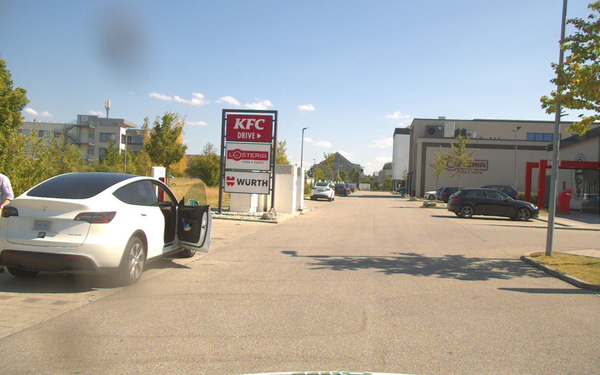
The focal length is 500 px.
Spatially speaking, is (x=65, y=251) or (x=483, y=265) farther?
(x=483, y=265)

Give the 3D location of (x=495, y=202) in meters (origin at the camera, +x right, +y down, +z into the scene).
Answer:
(9.07, 0.79, 24.01)

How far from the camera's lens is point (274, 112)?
70.0 ft

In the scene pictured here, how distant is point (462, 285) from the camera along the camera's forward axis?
26.0 ft

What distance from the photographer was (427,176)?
60365 mm

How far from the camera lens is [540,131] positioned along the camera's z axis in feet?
203

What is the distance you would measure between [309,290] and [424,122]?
59.1 metres

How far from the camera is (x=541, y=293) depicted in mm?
7370

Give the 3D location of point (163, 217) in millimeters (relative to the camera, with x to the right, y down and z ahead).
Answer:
(-2468, 545, 8823)

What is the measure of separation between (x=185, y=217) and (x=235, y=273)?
5.56 feet

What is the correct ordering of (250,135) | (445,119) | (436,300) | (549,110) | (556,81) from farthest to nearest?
(445,119)
(250,135)
(549,110)
(556,81)
(436,300)

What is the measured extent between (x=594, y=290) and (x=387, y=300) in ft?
11.5

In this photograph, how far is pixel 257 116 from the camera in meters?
21.5

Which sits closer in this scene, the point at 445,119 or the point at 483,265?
the point at 483,265

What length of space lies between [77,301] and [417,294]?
15.3 feet

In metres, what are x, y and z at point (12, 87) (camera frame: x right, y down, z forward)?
(-9.58, -3.01, 16.52)

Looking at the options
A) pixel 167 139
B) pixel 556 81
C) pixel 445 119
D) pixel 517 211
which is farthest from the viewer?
pixel 445 119

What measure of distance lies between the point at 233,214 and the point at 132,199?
535 inches

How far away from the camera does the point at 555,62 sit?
10.4 m

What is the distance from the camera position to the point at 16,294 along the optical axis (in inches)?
262

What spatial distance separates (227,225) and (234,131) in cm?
514

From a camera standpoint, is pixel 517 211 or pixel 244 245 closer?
pixel 244 245

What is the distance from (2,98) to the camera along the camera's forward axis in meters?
16.3
